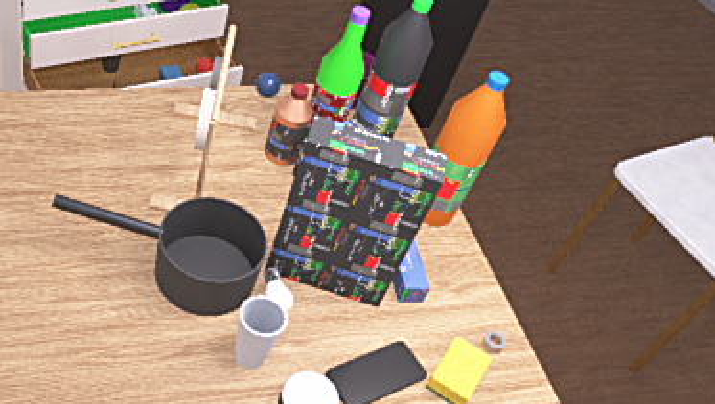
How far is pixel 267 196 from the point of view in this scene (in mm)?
1498

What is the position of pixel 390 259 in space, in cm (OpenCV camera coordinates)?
(4.8, 8.9, 131.1)

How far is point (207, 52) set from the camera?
264.2 cm

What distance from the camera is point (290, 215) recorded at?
1.28 meters

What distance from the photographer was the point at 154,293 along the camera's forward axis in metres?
1.29

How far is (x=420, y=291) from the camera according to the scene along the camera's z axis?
1406 millimetres

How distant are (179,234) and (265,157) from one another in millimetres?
273

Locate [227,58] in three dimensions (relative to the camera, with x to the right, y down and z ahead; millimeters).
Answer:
(-215, -238, 1378)

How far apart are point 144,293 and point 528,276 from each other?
1681 millimetres

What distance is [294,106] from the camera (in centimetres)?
147.7

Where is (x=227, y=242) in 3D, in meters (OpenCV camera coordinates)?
(-0.218, 0.068, 1.395)

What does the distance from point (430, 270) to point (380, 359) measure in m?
0.23

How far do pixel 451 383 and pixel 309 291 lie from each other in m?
0.27

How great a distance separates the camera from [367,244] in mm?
1295

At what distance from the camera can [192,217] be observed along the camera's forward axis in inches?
53.02

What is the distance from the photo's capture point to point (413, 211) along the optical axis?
1.23m
